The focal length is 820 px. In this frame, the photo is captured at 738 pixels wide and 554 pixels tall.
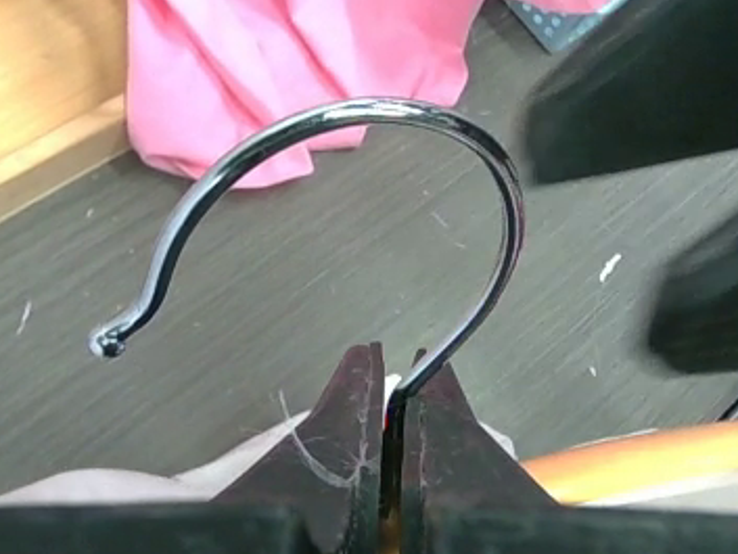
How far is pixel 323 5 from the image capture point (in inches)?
24.01

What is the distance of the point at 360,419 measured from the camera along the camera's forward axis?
4.17 inches

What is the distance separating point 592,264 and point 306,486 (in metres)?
0.62

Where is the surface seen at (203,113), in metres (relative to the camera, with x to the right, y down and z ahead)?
(-0.117, -0.116, 0.587)

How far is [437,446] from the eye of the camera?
9.7 centimetres

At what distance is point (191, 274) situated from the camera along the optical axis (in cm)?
59.7

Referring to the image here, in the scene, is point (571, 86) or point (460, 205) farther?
point (460, 205)

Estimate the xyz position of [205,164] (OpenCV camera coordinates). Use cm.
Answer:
(-11.7, -8.1, 59.5)

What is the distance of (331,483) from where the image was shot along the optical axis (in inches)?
3.34

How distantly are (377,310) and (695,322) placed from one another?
21.19 inches

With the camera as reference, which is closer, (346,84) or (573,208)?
(346,84)

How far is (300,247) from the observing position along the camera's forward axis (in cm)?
62.2

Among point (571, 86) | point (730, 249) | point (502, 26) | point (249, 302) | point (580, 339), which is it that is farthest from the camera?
point (502, 26)

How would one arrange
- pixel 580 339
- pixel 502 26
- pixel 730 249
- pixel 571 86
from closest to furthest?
pixel 730 249
pixel 571 86
pixel 580 339
pixel 502 26

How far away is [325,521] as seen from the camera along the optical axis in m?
0.07

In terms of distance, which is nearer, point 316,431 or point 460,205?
point 316,431

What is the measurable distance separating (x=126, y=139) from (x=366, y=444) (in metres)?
0.54

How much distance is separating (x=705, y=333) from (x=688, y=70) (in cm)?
4.2

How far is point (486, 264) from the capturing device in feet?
2.14

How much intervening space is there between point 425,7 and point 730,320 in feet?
2.00

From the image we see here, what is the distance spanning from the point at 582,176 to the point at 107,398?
0.50m

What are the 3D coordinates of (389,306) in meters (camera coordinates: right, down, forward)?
(0.016, 0.022, 0.624)

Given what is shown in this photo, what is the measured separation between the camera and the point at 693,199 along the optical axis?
2.359ft
